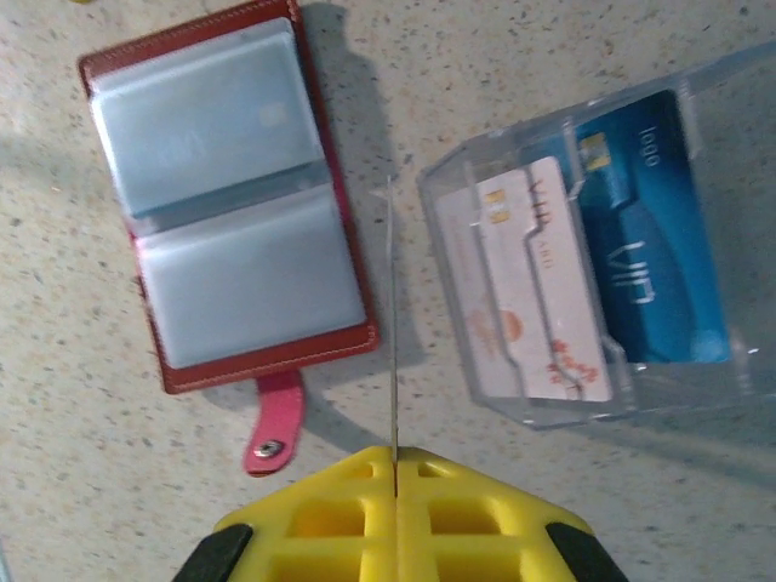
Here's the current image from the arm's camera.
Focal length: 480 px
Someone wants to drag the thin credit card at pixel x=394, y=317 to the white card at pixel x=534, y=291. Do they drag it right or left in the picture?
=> right
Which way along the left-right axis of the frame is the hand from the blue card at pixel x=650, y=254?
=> left
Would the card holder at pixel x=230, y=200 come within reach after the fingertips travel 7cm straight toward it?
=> no
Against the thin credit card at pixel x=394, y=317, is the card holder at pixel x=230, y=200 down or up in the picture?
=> up
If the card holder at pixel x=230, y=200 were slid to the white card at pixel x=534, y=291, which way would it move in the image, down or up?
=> down
